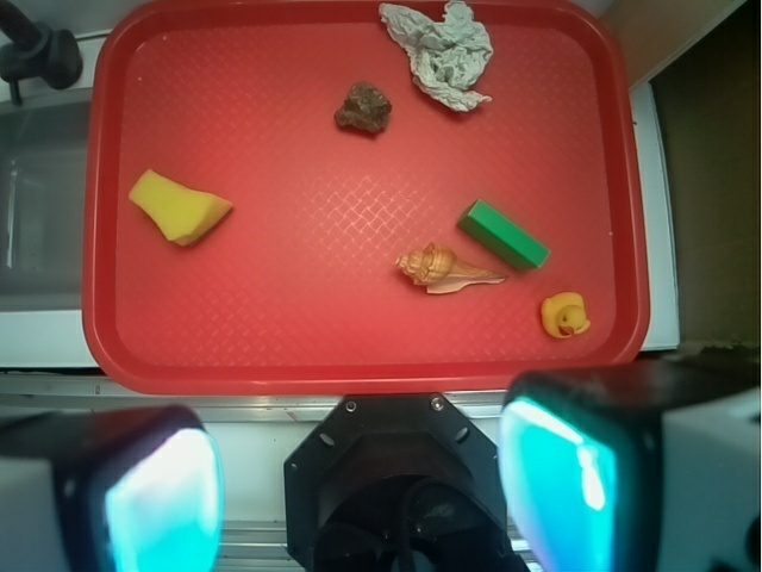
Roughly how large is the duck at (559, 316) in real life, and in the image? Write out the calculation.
Real size ≈ 3.0 cm
Opposite edges: (542, 321), (586, 309)
Apparent size = sqrt((586 - 542)^2 + (321 - 309)^2) = 46 px
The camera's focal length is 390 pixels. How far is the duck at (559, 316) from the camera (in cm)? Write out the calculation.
Distance = focal length * real size / apparent size = 390 * 3.0 / 46 = 25.4 cm
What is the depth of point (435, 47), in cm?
27.5
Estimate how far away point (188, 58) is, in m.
0.295
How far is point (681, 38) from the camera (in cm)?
23.3
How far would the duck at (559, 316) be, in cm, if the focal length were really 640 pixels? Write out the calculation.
Distance = focal length * real size / apparent size = 640 * 3.0 / 46 = 41.7 cm
